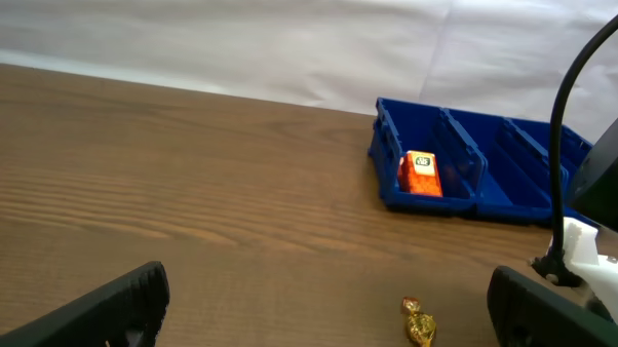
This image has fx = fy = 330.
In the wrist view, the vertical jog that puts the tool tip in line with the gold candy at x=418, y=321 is 15.6 cm down.
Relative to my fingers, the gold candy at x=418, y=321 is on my right.
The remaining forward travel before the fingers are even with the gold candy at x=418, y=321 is 11.3 cm.
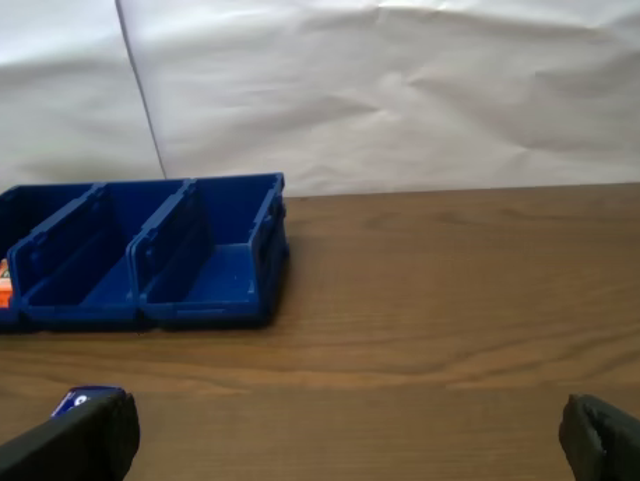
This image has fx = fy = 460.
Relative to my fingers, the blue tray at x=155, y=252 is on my left.
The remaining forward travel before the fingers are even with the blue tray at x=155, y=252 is 25.6 cm.
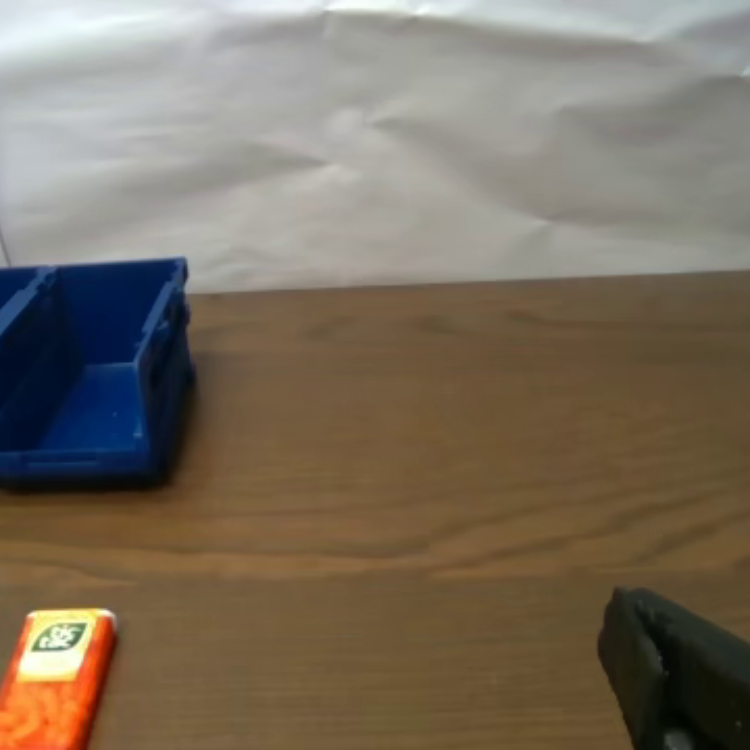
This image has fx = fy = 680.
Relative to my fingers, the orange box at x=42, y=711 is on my left.
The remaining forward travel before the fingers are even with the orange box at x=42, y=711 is 8.8 cm.
